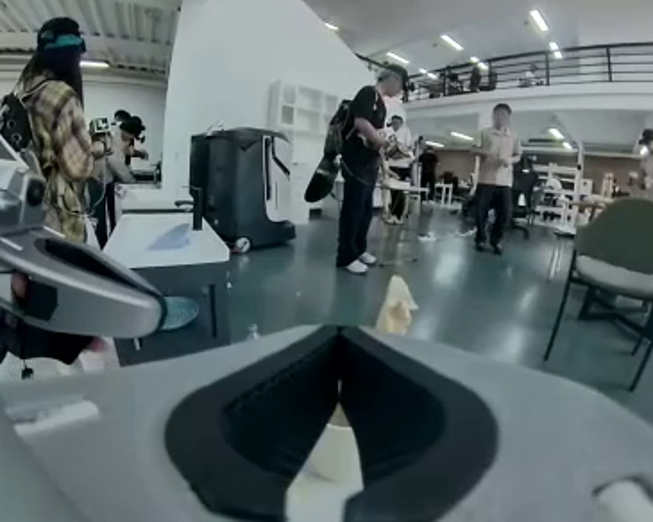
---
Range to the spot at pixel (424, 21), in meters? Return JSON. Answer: {"result_m": 5.11}
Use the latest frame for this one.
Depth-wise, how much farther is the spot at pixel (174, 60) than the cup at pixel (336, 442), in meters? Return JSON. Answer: {"result_m": 1.56}
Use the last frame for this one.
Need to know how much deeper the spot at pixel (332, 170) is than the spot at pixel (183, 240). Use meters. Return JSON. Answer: {"result_m": 1.07}
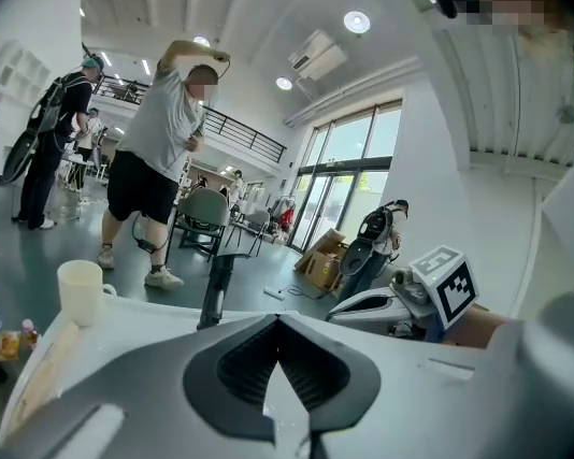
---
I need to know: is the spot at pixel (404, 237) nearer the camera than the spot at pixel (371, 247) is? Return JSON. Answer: {"result": false}
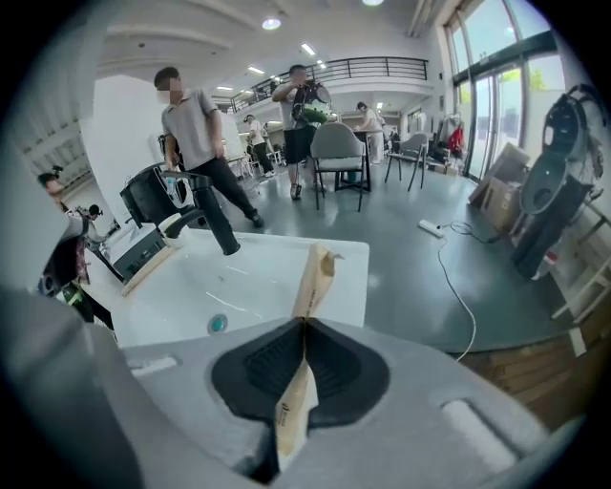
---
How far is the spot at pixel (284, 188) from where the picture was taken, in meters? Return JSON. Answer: {"result_m": 2.40}
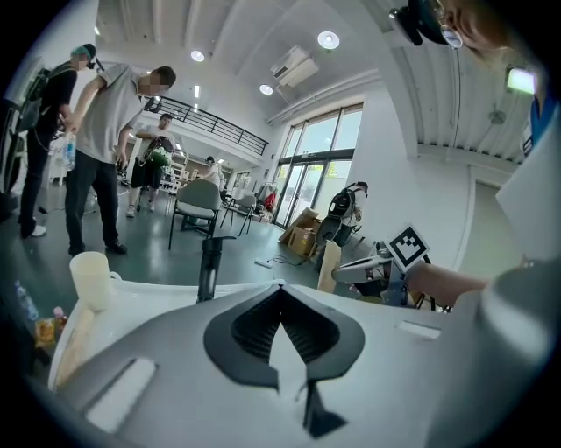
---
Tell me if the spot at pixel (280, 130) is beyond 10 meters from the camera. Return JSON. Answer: {"result": false}
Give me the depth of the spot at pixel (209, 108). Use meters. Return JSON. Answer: {"result_m": 4.25}
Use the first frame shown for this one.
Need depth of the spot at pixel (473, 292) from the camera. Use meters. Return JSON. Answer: {"result_m": 1.84}
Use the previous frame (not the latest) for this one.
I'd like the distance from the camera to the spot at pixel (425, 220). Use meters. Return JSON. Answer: {"result_m": 1.13}
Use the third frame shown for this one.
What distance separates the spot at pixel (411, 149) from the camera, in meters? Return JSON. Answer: {"result_m": 1.57}
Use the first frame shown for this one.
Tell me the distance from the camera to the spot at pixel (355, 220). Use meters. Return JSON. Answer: {"result_m": 2.03}
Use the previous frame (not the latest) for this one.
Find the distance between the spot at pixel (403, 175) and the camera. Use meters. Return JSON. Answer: {"result_m": 2.29}
